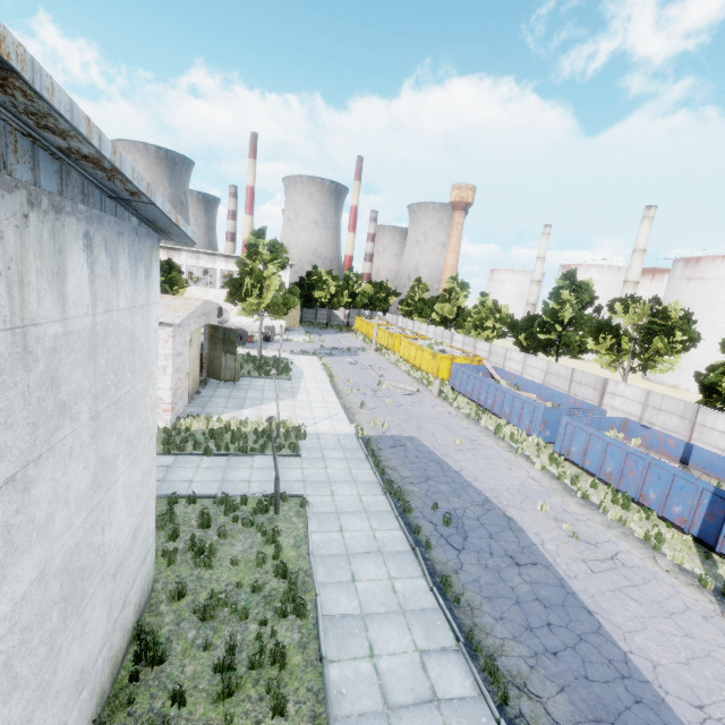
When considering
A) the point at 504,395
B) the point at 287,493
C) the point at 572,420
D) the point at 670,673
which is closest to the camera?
the point at 670,673

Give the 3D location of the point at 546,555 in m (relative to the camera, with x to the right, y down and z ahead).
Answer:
(5.84, 6.12, 11.49)

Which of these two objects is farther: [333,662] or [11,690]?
[333,662]

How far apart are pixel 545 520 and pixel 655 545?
349 cm

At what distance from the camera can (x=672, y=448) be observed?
59.4 feet

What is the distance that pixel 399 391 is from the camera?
2870 cm

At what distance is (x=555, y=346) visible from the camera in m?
34.8

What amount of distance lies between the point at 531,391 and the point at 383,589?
903 inches

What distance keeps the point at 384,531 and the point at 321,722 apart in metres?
5.56

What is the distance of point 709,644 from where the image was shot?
897 cm

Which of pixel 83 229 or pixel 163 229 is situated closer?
pixel 83 229

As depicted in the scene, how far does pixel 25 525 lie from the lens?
3686mm

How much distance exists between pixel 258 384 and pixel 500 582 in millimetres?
20057

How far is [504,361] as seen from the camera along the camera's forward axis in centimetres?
3612

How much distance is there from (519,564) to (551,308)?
26.6m

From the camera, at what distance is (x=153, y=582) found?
27.8 feet

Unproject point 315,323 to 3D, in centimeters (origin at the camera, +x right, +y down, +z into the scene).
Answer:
(-909, -755, 7006)

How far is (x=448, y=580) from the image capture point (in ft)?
31.6

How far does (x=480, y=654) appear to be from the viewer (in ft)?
26.1

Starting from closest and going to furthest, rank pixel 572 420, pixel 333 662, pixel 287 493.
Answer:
pixel 333 662 < pixel 287 493 < pixel 572 420

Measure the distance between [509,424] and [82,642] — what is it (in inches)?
922

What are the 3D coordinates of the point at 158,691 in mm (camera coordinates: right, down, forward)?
(-3658, 5887, 6484)

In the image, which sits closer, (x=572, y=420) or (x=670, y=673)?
(x=670, y=673)
